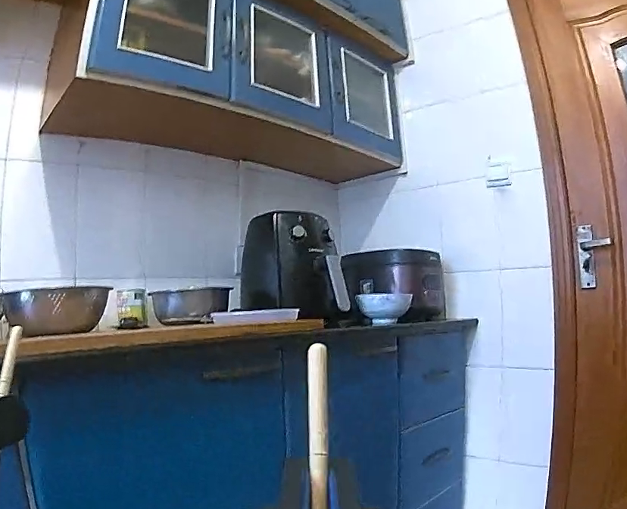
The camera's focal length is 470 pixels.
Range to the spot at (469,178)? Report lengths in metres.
Approximately 1.449m.
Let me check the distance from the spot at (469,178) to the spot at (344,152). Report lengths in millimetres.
Approximately 408mm.
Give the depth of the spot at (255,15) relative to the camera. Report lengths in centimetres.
I'd estimate 116.8cm.
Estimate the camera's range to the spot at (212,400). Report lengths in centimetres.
The camera is 70.4cm from the spot at (212,400).
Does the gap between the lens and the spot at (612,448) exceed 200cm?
no
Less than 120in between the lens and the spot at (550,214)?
yes
